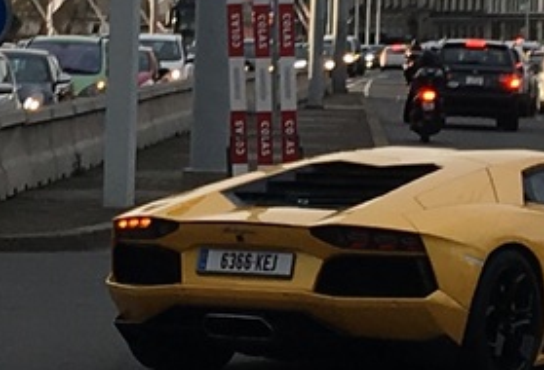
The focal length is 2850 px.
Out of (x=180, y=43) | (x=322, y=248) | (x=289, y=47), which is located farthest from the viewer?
(x=180, y=43)

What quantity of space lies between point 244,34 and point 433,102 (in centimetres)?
2166

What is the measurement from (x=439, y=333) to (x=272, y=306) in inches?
29.7

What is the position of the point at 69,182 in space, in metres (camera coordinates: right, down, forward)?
(-2.16, -0.03, 30.47)

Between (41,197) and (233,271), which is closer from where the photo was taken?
(233,271)

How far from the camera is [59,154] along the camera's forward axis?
102ft

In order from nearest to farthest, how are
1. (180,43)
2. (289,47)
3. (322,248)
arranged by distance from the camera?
(322,248) < (289,47) < (180,43)

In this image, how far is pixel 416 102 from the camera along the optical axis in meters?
48.2

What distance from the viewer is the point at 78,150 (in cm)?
3274

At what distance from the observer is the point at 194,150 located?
97.1ft

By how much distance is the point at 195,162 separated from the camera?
29654mm

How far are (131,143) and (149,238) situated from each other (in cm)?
1274

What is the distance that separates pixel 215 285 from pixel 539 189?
183 centimetres

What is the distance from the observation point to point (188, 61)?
212 ft

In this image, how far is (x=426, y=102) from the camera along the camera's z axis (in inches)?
1883

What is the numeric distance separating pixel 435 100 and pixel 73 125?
16084 millimetres

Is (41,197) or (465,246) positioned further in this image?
(41,197)

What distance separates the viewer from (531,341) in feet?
43.2

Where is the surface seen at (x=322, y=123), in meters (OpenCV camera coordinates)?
(0.97, -1.18, 54.77)

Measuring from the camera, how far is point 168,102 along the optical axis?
45.7 m

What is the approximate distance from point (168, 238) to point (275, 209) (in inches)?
20.2

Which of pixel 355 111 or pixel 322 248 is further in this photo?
pixel 355 111

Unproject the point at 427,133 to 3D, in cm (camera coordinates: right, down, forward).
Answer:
(267, -88, 4877)
